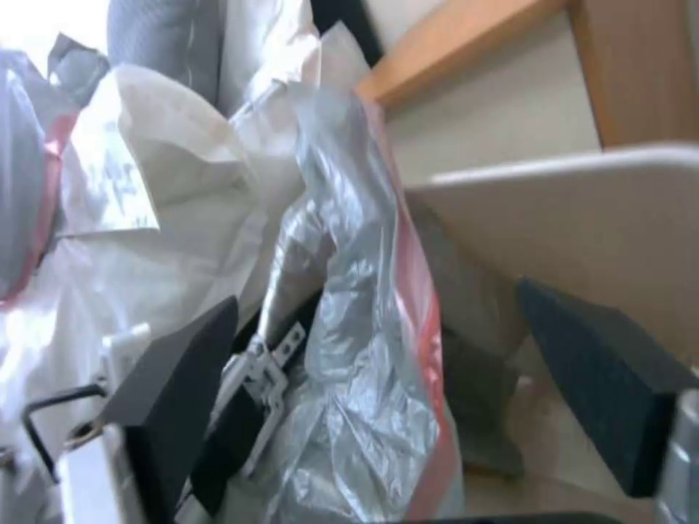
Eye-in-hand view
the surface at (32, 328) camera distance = 0.38 m.
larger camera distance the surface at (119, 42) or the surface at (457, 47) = The surface at (119, 42).
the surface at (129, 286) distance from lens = 0.42 m.
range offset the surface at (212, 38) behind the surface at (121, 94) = 0.31 m.
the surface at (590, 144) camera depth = 0.32 m.
